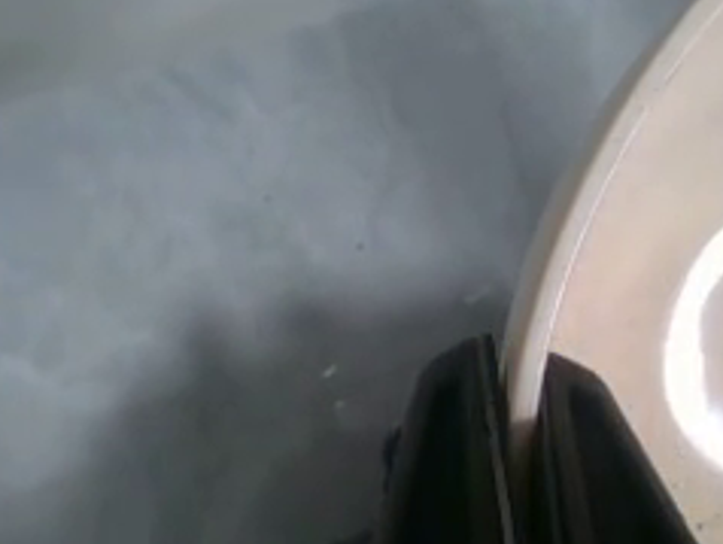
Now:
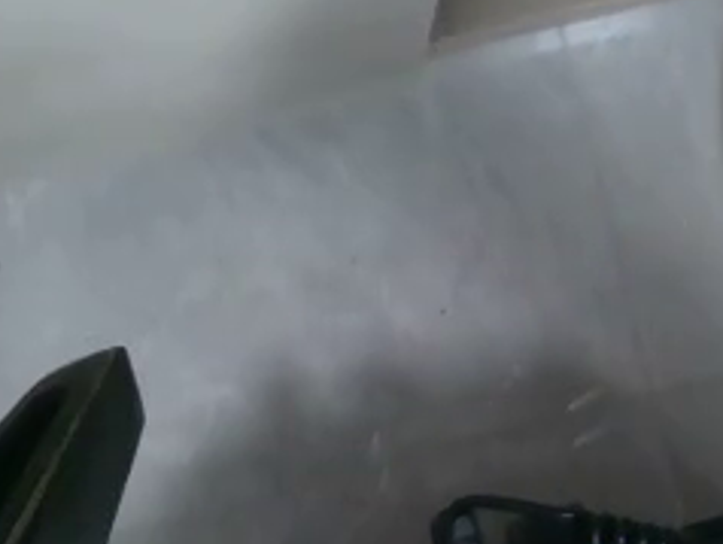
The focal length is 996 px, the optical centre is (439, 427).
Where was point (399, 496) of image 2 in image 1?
[325, 432]
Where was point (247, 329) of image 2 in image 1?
[163, 272]
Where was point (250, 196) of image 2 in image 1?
[158, 135]
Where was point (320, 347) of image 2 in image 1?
[239, 287]
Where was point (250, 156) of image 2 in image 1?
[156, 94]
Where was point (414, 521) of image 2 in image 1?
[341, 454]
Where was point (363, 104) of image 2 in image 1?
[268, 39]
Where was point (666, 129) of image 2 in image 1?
[565, 61]
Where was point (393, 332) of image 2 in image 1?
[311, 269]
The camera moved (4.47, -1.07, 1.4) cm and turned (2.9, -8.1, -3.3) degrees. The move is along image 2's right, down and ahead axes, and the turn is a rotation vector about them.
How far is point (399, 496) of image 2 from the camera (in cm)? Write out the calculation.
Match in image 1: (325, 432)
Lens distortion: small
Without the rotation = (325, 432) rotated by (-2.9, 8.1, 3.3) degrees = (465, 480)
Parallax in x = 465 - 399 = 66 px
Pixels from centre = 465 - 439 = 26 px
Depth = (focal length * move right - pixels from centre * move ahead) / parallax = (996 * 4.47 - 26 * 1.4) / 66 = (4452.12 - 36.4) / 66 = 4415.72 / 66 = 66.9 cm
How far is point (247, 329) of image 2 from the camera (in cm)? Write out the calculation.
Match in image 1: (163, 272)
Lens distortion: small
Without the rotation = (163, 272) rotated by (-2.9, 8.1, 3.3) degrees = (319, 316)
Parallax in x = 319 - 247 = 72 px
Pixels from centre = 319 - 439 = -120 px
Depth = (focal length * move right - pixels from centre * move ahead) / parallax = (996 * 4.47 - (-120) * 1.4) / 72 = (4452.12 - (-168)) / 72 = 4620.12 / 72 = 64.2 cm
